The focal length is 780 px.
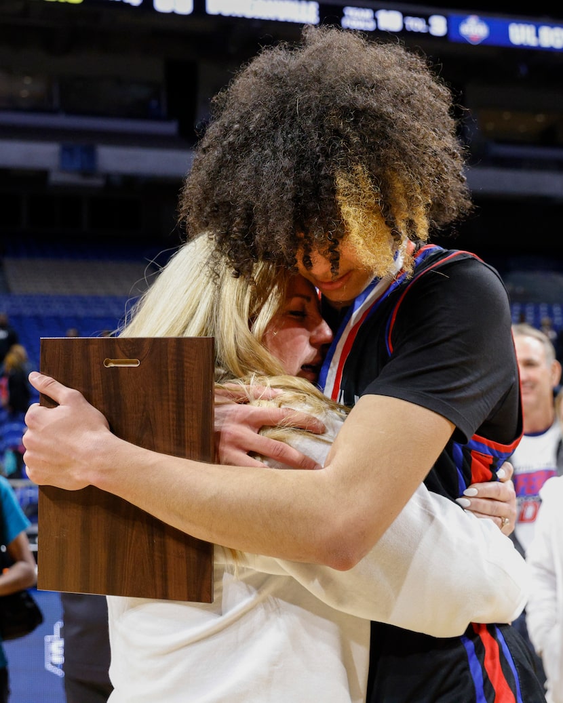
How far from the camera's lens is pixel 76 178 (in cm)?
1152

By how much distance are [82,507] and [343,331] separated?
1.72 feet

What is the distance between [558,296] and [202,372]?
13.6m

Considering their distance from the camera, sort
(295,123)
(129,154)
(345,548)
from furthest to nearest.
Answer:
(129,154) → (295,123) → (345,548)

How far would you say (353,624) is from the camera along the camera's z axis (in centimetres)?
119

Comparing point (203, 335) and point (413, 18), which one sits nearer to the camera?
point (203, 335)

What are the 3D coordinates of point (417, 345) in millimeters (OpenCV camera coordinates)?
(199, -9, 1140)

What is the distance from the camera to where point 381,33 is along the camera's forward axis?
790cm

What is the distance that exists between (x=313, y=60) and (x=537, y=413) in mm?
2637

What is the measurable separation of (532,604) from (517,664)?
1.47 metres

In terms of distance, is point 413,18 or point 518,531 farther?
point 413,18

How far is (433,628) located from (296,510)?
0.98ft

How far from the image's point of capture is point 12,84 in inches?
505

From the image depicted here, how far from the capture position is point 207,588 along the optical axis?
115 cm

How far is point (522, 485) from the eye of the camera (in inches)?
133

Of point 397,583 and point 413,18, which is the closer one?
point 397,583

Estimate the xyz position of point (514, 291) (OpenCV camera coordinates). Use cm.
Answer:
(409, -106, 1370)

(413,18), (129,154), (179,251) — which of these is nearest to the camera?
(179,251)

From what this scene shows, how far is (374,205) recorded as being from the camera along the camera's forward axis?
117 centimetres

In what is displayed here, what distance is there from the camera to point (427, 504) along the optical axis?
1.16 m

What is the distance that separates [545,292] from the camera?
1378 cm

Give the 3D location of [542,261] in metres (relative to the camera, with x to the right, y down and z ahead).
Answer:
(4.99, -1.73, 14.95)

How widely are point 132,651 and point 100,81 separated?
42.9 feet
